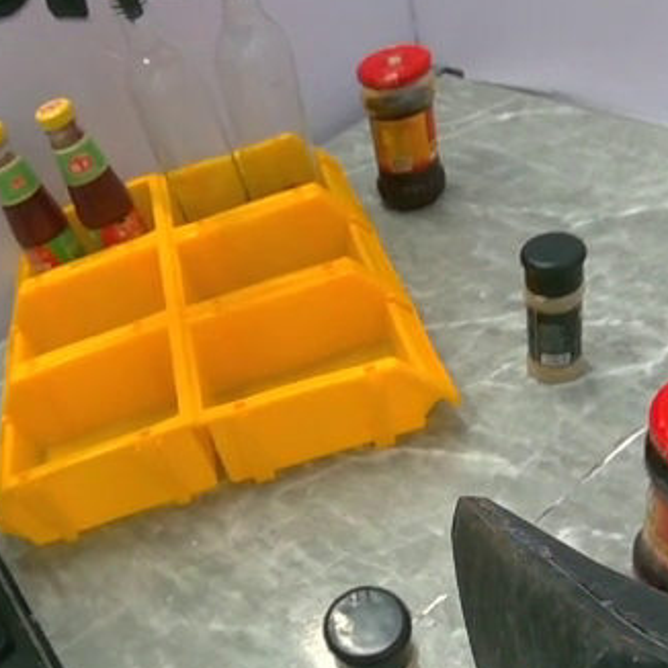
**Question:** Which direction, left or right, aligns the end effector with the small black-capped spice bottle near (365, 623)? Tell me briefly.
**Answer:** Right, that's it.

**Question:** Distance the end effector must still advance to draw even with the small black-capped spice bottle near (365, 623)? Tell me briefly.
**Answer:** Approx. 3.2 inches.

